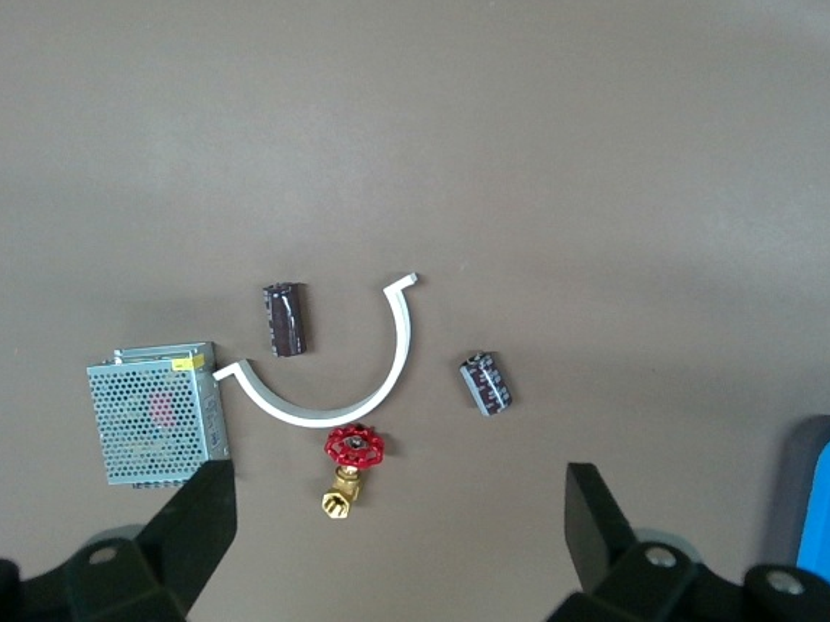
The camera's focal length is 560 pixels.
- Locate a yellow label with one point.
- [188, 363]
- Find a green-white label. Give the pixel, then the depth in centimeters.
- I can't see the green-white label here.
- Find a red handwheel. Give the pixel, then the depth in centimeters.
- [352, 460], 46.7 cm
